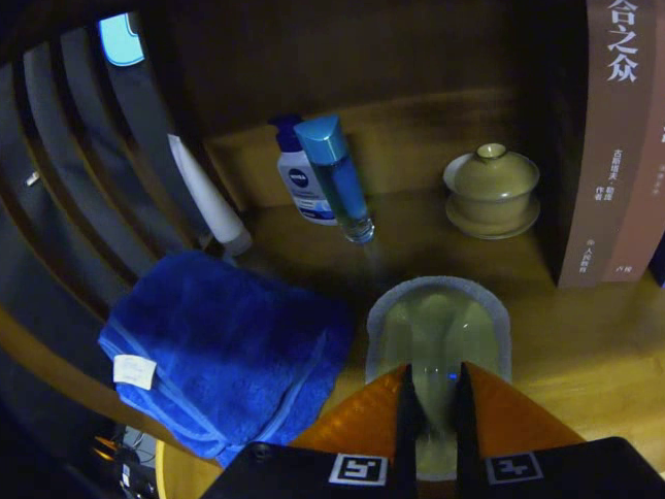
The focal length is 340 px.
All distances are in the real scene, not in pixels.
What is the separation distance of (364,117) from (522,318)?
0.843 feet

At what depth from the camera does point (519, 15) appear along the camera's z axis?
18.6 cm

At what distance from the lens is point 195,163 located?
0.305m

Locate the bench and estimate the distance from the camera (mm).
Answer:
[626,352], 152 mm

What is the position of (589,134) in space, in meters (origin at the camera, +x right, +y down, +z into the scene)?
(0.119, -0.064, 0.118)

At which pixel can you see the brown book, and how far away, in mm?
[616, 114], 103 mm

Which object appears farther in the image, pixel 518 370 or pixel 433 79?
pixel 433 79

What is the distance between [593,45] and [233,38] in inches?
12.77

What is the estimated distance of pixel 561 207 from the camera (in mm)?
193

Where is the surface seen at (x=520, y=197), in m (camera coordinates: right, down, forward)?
(0.143, -0.046, 0.229)

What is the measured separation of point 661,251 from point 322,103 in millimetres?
342

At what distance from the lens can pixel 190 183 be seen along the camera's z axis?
320 millimetres

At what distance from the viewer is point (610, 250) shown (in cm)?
16.8

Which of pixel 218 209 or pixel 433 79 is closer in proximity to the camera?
pixel 433 79

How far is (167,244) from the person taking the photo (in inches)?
13.48

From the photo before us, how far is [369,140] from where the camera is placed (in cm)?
33.4

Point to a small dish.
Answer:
(438, 331)

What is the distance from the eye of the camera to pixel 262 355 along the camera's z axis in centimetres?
20.5

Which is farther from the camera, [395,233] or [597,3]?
[395,233]

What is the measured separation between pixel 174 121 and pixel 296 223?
0.207 metres
